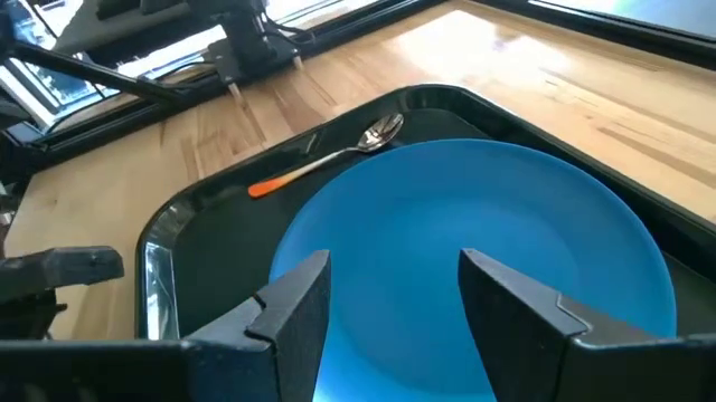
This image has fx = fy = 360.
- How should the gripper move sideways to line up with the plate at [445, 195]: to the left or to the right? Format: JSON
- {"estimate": "right"}
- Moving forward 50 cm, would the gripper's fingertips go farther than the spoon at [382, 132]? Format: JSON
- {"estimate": true}
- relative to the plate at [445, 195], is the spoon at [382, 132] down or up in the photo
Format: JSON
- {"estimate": "up"}
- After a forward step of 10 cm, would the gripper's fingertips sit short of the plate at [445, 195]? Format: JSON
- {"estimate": true}
